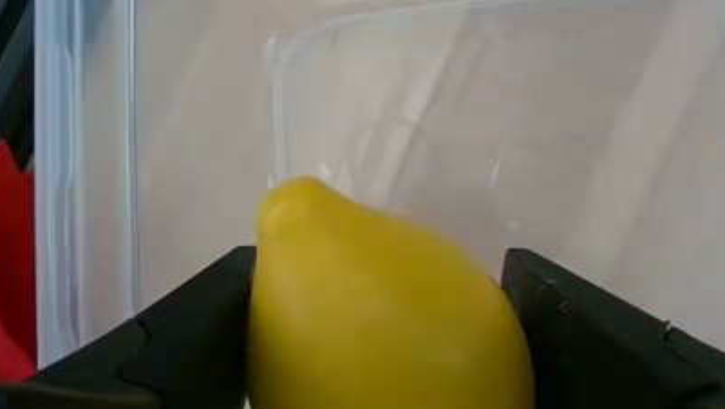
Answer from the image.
1. Which of the two, the point at 407,19 or the point at 357,332, is further from the camera?
The point at 407,19
2. Which of the two, the point at 281,332 or the point at 581,78, is further from the camera?
The point at 581,78
3. Which of the two, the point at 199,174 or the point at 362,256, is further from the camera?
The point at 199,174
4. dist the point at 362,256 to the point at 407,19?
9.9 cm
5. What depth would a depth sensor at the camera report for the point at 722,388?
6.2 cm
